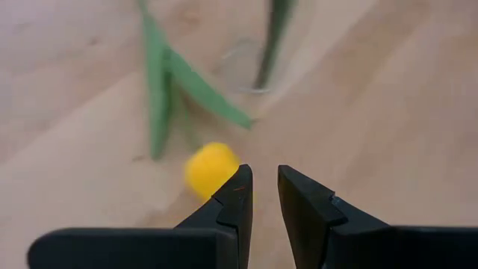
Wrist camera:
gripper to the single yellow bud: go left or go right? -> Left
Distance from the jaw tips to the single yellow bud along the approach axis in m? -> 0.028 m
